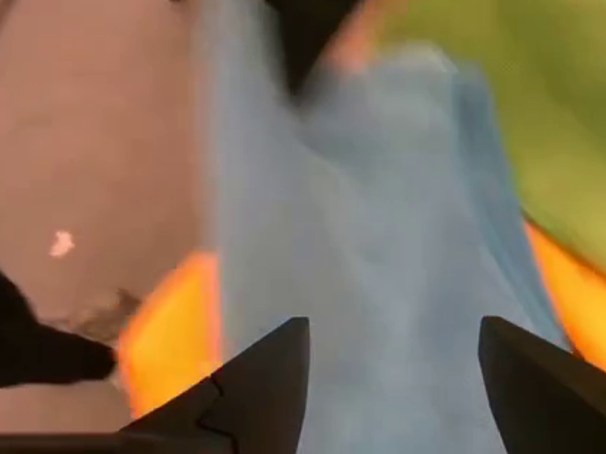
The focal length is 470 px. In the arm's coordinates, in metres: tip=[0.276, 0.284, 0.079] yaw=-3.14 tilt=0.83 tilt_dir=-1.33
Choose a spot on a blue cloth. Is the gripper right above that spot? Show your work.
Blue cloth: at (369, 237)
Spot straight below the gripper: (434, 390)
Error right in the picture ≈ -0.024 m
Error up in the picture ≈ 0.066 m
Picture right, in the arm's axes = (cos(yaw), sin(yaw)) = (cos(-3.14), sin(-3.14)) = (-1.000, -0.002)
Picture up, in the arm's axes = (-sin(yaw), cos(yaw)) = (0.002, -1.000)
Move = error right * picture right + error up * picture up = -0.024 * (-1.000, -0.002) + 0.066 * (0.002, -1.000) = (0.024, -0.066) m
Target = tip + move = (0.276, 0.284) + (0.024, -0.066) = (0.300, 0.218) m
Distance to move = sqrt(0.024^2 + (-0.066)^2) = 0.070 m
Lined up (within 0.02 m)? 0.070 >= 0.02, so no
